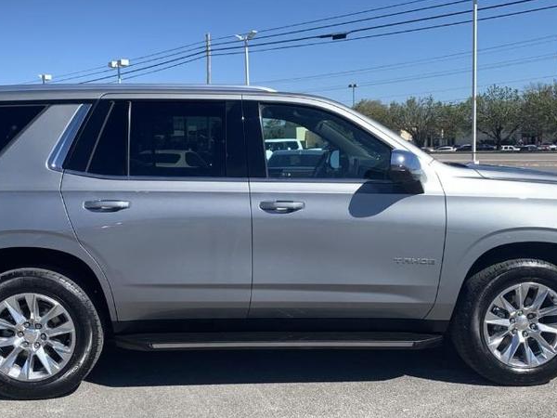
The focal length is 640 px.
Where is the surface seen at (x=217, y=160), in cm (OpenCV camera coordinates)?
(-40, -32, 417)

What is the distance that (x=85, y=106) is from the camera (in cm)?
419

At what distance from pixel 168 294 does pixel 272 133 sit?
127 cm

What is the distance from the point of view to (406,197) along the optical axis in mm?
4154

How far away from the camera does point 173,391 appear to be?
4226 mm

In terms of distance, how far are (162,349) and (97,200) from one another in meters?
1.03

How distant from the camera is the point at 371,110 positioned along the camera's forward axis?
7753 centimetres

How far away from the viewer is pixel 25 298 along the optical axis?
3988 millimetres

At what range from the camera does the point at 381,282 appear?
4.17 meters

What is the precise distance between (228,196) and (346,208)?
0.75 metres

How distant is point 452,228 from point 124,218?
6.79 ft

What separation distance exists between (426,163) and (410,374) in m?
1.50

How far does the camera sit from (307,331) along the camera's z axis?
4.24 m

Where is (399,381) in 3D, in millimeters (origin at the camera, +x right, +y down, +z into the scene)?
(831, 1185, 4449)

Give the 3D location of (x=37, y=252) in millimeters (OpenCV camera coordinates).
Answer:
(-1555, 278, 4063)

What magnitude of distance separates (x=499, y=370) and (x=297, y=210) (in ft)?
5.65

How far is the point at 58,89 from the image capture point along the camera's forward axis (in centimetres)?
427

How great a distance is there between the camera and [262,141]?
4.23 metres
